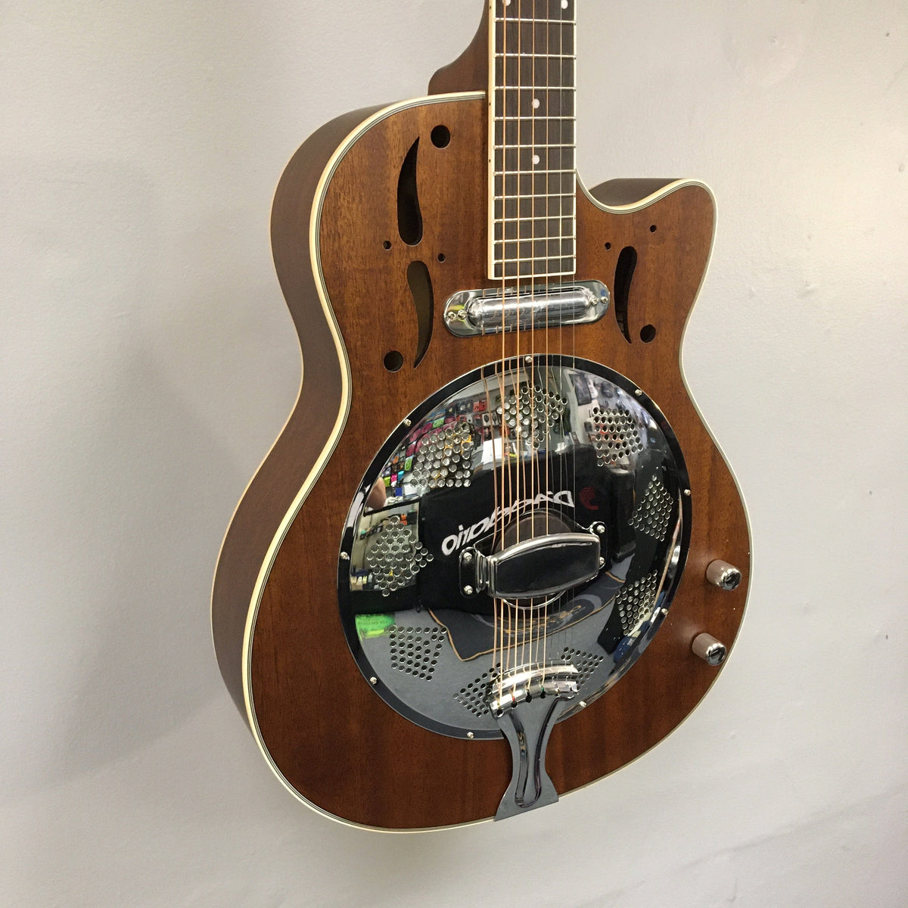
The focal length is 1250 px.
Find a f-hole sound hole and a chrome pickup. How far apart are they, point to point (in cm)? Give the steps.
F-hole sound hole: pixel (409, 200), depth ≈ 81.3 cm
Chrome pickup: pixel (526, 308), depth ≈ 84.1 cm
Difference across the image ≈ 10.2 cm
Depth difference = 84.1 - 81.3 = 2.8 cm
Distance = sqrt(difference across the image^2 + depth difference^2) = sqrt(10.2^2 + 2.8^2) = 10.6 cm
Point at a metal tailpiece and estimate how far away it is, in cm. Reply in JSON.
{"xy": [531, 730], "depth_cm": 90.5}
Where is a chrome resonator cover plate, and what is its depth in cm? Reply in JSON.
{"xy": [463, 508], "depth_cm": 84.4}
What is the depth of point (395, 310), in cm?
80.9
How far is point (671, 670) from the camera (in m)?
0.96
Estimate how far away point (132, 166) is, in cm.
90.3
